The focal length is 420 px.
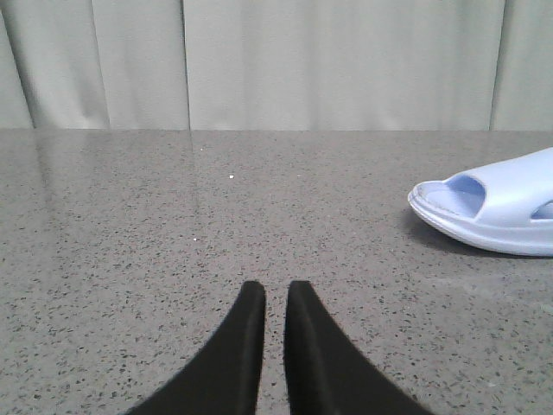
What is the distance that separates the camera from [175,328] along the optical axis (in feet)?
0.783

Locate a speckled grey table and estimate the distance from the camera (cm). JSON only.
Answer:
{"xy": [174, 215], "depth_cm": 37.0}

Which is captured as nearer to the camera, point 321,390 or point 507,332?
point 321,390

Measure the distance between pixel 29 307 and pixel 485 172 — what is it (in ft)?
1.096

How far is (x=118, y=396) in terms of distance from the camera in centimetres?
19.7

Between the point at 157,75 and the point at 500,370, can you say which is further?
the point at 157,75

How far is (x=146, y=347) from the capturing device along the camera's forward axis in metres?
0.226

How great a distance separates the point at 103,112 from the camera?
61.4cm

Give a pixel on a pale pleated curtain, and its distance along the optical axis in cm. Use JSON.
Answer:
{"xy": [277, 60], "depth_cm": 58.9}

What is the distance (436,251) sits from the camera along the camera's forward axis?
315mm

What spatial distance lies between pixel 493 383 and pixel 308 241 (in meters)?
0.156

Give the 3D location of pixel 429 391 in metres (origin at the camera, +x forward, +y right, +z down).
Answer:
(0.199, 0.071, 0.093)

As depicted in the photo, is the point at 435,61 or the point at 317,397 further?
the point at 435,61

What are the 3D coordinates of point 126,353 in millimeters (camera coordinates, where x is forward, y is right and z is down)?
(222, -78, 84)

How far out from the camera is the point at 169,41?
0.574 metres

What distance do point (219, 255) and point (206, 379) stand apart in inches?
9.57

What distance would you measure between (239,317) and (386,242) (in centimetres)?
25.3

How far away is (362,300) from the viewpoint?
0.857 feet

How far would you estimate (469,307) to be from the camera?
10.06 inches
